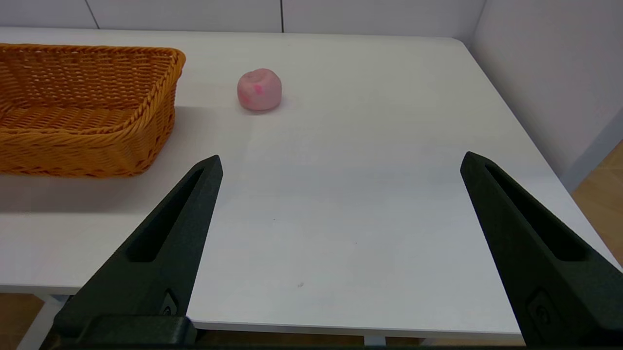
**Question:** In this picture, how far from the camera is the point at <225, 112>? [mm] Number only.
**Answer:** 458

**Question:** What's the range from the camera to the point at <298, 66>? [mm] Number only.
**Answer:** 564

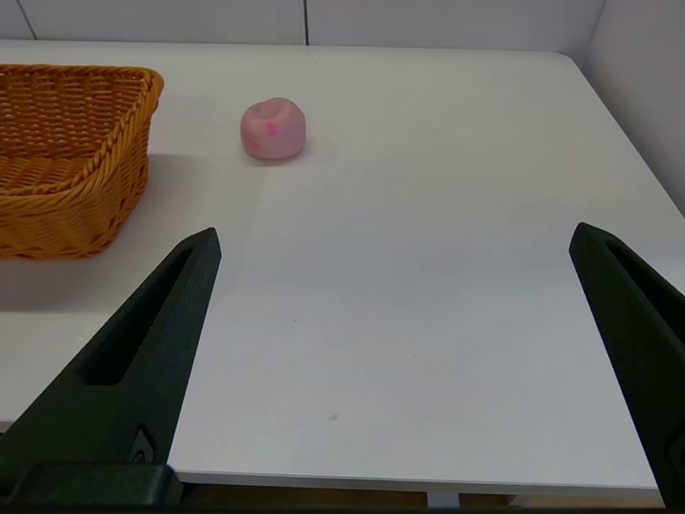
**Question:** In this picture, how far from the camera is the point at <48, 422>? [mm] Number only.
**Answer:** 68

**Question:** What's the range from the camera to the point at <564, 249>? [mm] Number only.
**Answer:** 364

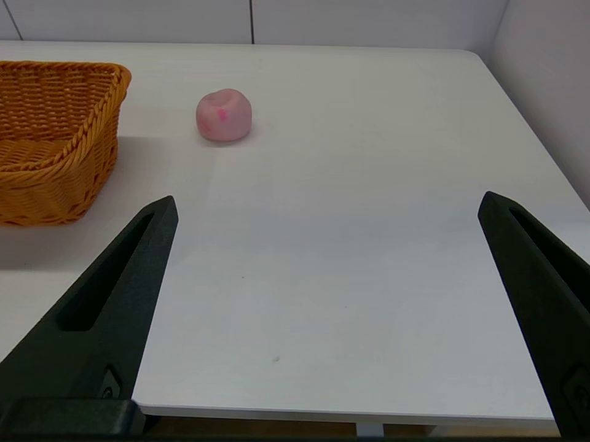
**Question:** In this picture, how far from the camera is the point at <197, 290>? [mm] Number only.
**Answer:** 307

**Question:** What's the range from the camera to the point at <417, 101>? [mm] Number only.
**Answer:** 536

